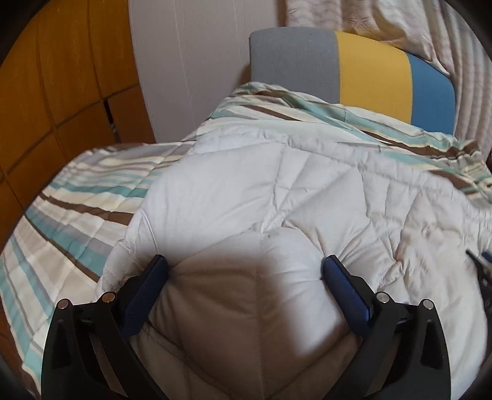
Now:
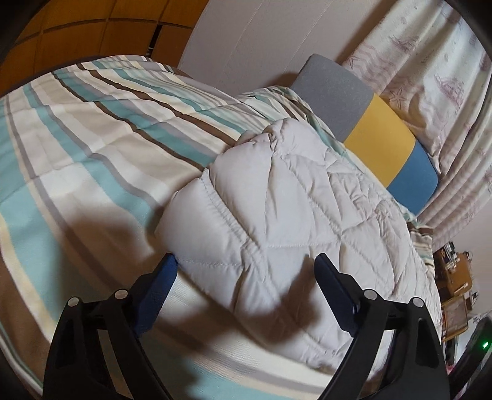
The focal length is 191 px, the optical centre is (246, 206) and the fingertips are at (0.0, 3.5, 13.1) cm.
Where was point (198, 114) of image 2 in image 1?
[125, 202]
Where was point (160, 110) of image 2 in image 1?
[91, 222]
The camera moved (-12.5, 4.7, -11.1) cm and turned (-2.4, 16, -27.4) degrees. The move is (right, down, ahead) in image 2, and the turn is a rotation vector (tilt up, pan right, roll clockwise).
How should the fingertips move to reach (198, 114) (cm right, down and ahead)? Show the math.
Match in image 1: (125, 202)
Lens distortion: too large to triangulate
Depth ≈ 28.8 cm
Right of the camera ≈ -8.1 cm
Down from the camera ≈ -15.4 cm
From the fingertips = (right, down, depth) − fingertips = (-8.1, -15.4, 28.8) − (0.0, 3.5, 13.1) = (-8.1, -18.9, 15.7) cm
Between the fingers? no
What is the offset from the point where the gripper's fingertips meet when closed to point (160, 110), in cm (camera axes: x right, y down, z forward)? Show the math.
Match in image 1: (91, 222)
Lens distortion: too large to triangulate
Depth ≈ 25.5 cm
Right of the camera ≈ -13.6 cm
Down from the camera ≈ -15.2 cm
From the fingertips = (right, down, depth) − fingertips = (-13.6, -15.2, 25.5) − (0.0, 3.5, 13.1) = (-13.6, -18.7, 12.4) cm
Between the fingers? no
